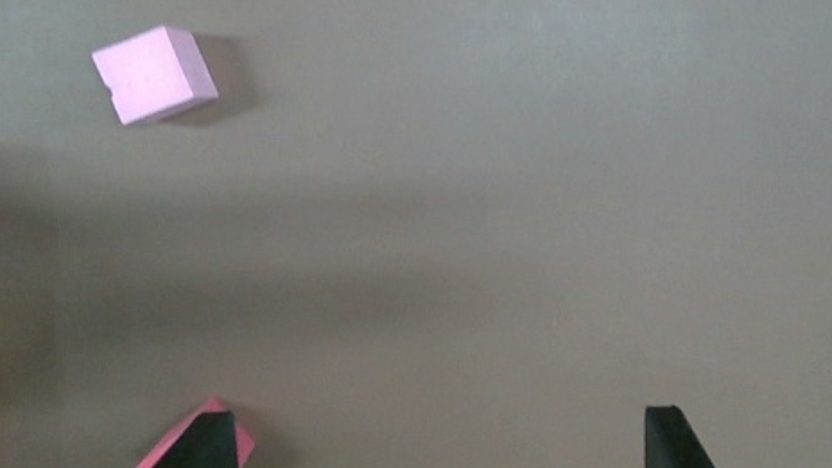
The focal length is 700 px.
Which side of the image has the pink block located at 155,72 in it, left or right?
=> left
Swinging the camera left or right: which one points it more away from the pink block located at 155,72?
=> right
